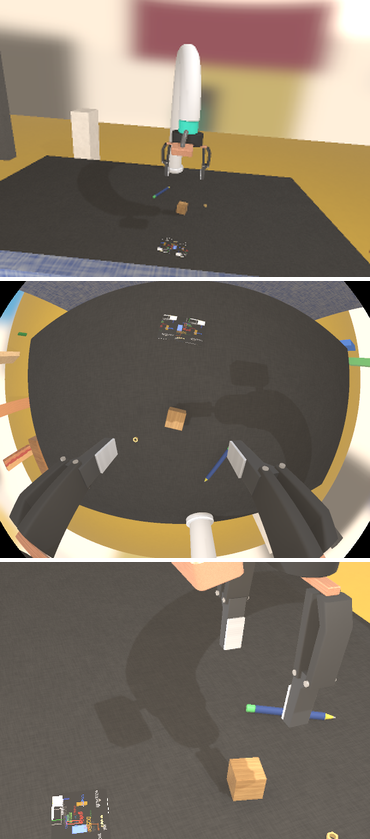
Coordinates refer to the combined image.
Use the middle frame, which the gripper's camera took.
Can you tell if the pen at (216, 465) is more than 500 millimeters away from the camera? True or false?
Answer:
False
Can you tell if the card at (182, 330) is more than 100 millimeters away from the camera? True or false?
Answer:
True
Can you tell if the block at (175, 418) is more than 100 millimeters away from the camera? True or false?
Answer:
True
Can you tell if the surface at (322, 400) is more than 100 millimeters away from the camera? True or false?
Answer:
True
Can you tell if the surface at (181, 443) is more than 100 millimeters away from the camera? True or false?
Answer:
True
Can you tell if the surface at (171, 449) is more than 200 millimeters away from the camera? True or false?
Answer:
True
